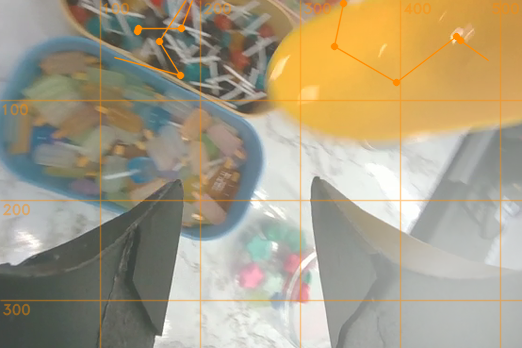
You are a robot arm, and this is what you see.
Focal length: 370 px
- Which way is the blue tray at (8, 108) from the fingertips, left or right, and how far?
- 0.158 meters to the left.
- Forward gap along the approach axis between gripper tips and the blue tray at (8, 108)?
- About 0.092 meters.
